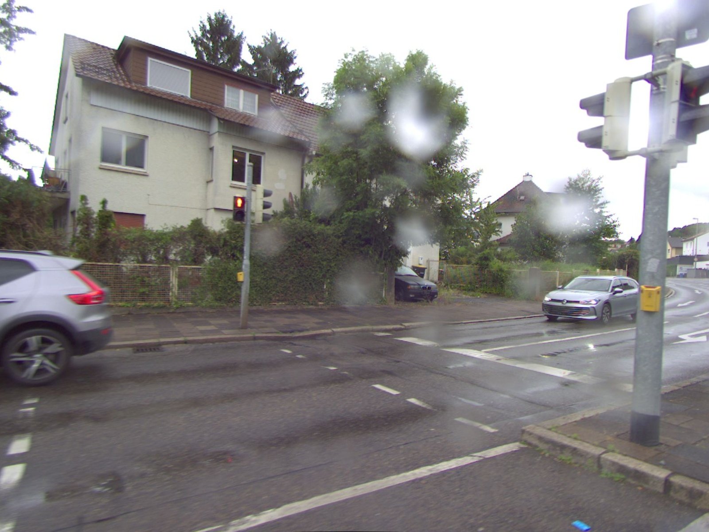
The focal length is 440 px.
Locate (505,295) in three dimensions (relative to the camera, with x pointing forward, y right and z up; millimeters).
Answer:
(20017, 6889, -1288)

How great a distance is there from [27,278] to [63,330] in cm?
75

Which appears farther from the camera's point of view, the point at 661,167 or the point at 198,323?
the point at 198,323

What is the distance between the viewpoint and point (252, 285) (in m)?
12.8

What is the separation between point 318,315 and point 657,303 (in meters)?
8.83

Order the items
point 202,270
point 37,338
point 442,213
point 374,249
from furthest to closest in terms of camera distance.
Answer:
1. point 442,213
2. point 374,249
3. point 202,270
4. point 37,338

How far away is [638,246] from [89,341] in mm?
6295

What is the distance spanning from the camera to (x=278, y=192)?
1922cm

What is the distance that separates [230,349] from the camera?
12331 mm

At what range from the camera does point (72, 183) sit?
15.6 metres

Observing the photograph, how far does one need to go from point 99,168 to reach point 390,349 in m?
12.1

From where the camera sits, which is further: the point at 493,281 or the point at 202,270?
the point at 493,281

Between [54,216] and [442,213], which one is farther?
[54,216]

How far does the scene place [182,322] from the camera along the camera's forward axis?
981cm

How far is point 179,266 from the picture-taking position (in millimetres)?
11773

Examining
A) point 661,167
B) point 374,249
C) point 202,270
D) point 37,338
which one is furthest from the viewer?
point 374,249

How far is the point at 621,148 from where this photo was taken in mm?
3552

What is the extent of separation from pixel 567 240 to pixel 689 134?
34.7m

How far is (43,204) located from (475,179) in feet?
44.5

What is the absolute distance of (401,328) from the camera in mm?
11062

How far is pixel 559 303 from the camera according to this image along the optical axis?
1401 cm

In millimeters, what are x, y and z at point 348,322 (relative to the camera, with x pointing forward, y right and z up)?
(10929, -158, -1350)

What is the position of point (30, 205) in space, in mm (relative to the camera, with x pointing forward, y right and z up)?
(10340, -7732, 1395)
